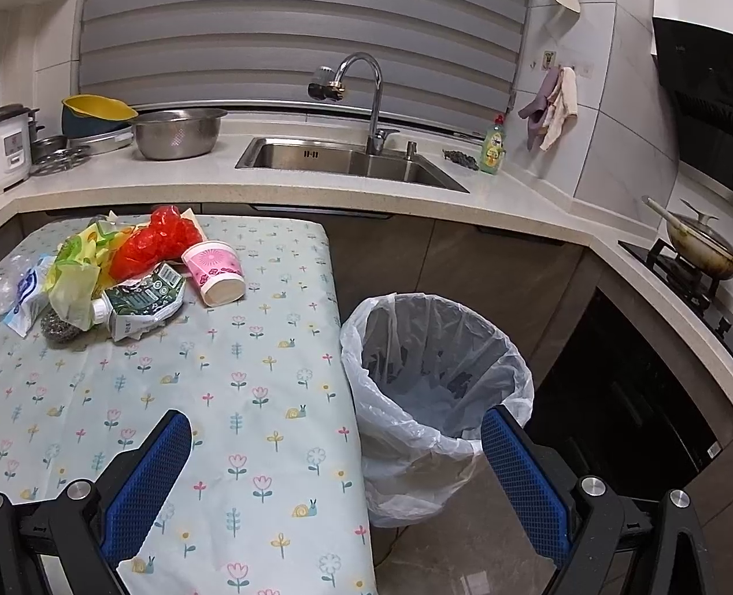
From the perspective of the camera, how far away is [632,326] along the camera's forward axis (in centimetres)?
74.0

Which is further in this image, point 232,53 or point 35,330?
point 232,53

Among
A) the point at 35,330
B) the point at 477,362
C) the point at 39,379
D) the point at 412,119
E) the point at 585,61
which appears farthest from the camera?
the point at 412,119

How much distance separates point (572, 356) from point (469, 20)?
4.032ft

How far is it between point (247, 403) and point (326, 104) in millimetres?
1136

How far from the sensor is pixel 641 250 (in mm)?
890

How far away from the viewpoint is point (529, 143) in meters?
1.09

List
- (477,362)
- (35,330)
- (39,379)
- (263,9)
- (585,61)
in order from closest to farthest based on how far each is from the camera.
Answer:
1. (39,379)
2. (35,330)
3. (477,362)
4. (585,61)
5. (263,9)

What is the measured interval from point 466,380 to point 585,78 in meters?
1.02

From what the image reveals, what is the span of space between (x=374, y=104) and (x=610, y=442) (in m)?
1.21

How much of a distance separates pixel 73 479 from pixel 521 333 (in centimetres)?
115.2

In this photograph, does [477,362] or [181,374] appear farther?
[477,362]

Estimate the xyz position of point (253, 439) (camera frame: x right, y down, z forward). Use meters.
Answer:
(-0.098, 0.125, 0.287)

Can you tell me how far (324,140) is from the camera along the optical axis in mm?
1144

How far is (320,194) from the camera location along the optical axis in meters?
0.69

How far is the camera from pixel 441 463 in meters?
0.33

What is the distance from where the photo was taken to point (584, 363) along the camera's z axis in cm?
91.3

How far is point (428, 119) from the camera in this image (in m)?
1.23

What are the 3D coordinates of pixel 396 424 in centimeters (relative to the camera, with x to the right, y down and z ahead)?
(2.9, 12.0, 32.5)

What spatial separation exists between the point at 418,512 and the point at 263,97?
1.26 metres

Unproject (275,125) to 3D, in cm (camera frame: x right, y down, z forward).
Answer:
(-29.9, -58.9, 109.2)

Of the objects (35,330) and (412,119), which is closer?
(35,330)

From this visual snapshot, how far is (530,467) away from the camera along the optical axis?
0.08 metres
